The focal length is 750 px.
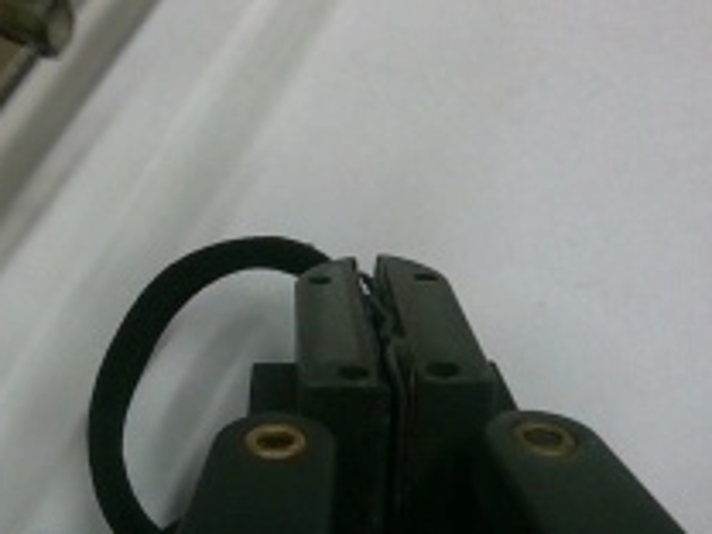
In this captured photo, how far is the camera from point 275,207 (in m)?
0.14

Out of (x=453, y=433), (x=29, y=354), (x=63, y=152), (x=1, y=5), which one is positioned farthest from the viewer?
(x=63, y=152)

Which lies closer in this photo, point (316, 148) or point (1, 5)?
point (1, 5)

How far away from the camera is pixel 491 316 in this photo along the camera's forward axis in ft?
0.44

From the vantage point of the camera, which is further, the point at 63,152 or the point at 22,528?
the point at 63,152

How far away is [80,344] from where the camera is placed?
0.13 metres

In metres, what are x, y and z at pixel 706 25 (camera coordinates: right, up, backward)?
(0.073, 0.050, -0.164)

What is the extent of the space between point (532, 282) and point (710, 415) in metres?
0.04

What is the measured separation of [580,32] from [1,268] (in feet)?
0.42

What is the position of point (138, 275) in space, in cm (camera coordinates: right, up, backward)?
(-4.1, -0.2, -13.8)

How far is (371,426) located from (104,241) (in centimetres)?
8.4

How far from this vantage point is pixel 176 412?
4.86 inches

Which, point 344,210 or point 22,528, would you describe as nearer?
point 22,528

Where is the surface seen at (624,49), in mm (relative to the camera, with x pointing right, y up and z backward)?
(55, 45, -162)

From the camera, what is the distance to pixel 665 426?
12.5 cm

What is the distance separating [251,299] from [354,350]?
0.160 ft

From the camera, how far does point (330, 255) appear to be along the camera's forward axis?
0.456 feet

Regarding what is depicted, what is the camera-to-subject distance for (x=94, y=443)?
0.12m

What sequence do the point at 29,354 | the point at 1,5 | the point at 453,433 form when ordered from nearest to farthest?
the point at 453,433 → the point at 1,5 → the point at 29,354

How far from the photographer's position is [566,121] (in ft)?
0.50

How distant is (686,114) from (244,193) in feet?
0.29

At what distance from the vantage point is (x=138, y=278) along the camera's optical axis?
138mm

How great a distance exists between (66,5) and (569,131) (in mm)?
96
